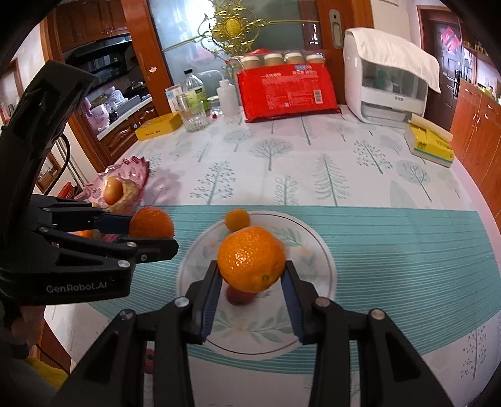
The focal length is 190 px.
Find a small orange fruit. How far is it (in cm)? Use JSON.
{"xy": [251, 256], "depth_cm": 9.9}
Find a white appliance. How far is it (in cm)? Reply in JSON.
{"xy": [385, 89], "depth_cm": 33.3}
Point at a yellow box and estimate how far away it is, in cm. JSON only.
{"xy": [167, 123], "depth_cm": 56.3}
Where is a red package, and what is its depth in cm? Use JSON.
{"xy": [272, 92], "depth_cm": 44.1}
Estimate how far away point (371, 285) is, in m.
0.19
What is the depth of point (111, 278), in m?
0.07
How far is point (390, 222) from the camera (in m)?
0.23
